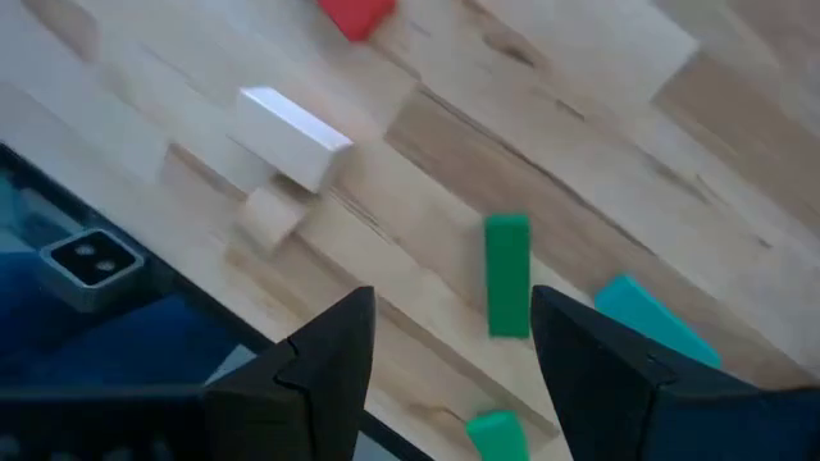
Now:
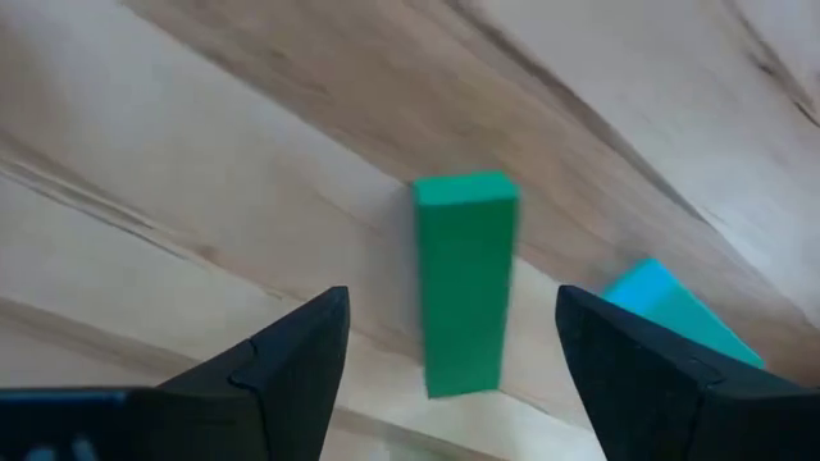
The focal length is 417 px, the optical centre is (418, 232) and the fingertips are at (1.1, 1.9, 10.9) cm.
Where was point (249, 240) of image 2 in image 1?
[415, 236]
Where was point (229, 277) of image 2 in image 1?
[404, 253]
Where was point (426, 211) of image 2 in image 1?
[488, 226]
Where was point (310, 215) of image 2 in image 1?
[442, 228]
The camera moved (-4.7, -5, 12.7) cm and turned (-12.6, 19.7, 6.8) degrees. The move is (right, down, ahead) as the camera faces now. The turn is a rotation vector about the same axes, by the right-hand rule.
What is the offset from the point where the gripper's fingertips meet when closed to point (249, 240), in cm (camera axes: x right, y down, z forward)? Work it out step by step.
Match in image 1: (415, 236)
Lens distortion: small
With the camera's turn undone = (415, 236) rotated by (12.6, -19.7, -6.8) degrees = (258, 149)
Disparity in y = 149 - 240 = -91 px
Pixels from centre = 149 - 232 = -83 px
Depth = (focal length × move down - pixels from centre × move ahead) / disparity = (417 × (-5) - (-83) × 12.7) / (-91) = (-2085 - (-1054.1)) / (-91) = -1030.9 / (-91) = 11.3 cm
Right of the camera = (x - centre x) × depth / focal length = (249 - 418) × 11.3 / 417 = -4.6 cm
Down from the camera = (y - centre y) × depth / focal length = (240 - 232) × 11.3 / 417 = 0.2 cm
From the fingertips = (right, down, depth) - fingertips = (-4.6, 0.2, 11.3) - (1.1, 1.9, 10.9) = (-5.7, -1.7, 0.4) cm
If I closed now, would that point be between the fingertips? no
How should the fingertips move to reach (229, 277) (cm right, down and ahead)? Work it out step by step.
Match in image 1: (404, 253)
Lens distortion: small
With the camera's turn undone = (404, 253) rotated by (12.6, -19.7, -6.8) degrees = (248, 169)
Disparity in y = 169 - 277 = -108 px
Pixels from centre = 169 - 232 = -63 px
Depth = (focal length × move down - pixels from centre × move ahead) / disparity = (417 × (-5) - (-63) × 12.7) / (-108) = (-2085 - (-800.1)) / (-108) = -1284.9 / (-108) = 11.9 cm
Right of the camera = (x - centre x) × depth / focal length = (229 - 418) × 11.9 / 417 = -5.4 cm
Down from the camera = (y - centre y) × depth / focal length = (277 - 232) × 11.9 / 417 = 1.3 cm
From the fingertips = (right, down, depth) - fingertips = (-5.4, 1.3, 11.9) - (1.1, 1.9, 10.9) = (-6.5, -0.6, 1.0) cm
If I closed now, would that point be between the fingertips? no
